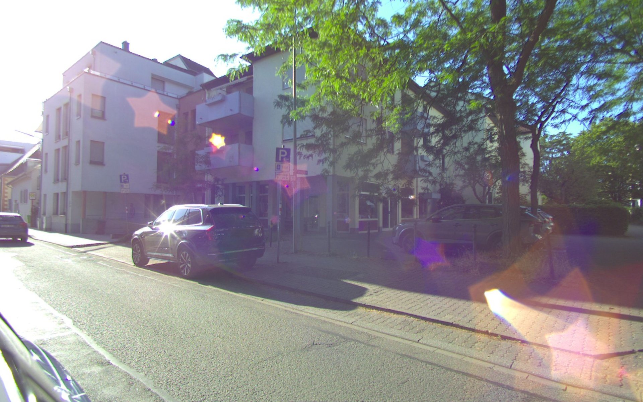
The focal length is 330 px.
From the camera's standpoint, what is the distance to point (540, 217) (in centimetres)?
948

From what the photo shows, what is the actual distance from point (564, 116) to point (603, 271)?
31.9ft

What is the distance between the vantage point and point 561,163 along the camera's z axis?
22.8 meters

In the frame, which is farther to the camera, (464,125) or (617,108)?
(617,108)

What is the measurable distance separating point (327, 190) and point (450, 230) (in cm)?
912

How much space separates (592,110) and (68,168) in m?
30.0

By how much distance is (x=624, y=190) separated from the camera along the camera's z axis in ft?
140

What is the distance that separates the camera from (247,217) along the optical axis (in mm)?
8534

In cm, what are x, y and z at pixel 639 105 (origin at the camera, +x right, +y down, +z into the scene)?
(1444, -413, 1496)

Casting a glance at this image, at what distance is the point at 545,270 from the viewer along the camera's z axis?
7037 millimetres

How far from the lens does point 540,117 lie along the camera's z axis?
12.9 meters

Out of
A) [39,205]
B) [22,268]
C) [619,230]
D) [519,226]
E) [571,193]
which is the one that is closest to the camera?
[519,226]

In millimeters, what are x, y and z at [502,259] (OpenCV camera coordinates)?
(5055, 1571, 9088)

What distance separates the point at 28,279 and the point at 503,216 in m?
11.1

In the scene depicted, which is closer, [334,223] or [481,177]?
[334,223]

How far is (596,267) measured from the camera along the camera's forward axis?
847 centimetres

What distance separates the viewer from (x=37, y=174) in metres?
31.0

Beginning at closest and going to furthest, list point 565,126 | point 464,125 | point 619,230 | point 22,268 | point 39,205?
point 22,268 → point 464,125 → point 565,126 → point 619,230 → point 39,205

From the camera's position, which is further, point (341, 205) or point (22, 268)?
point (341, 205)

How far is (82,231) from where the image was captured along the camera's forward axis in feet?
68.9

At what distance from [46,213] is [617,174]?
62.1 m

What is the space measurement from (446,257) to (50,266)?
1172 cm

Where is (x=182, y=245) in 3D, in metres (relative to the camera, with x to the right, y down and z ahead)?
(-3.34, 1.09, 8.31)
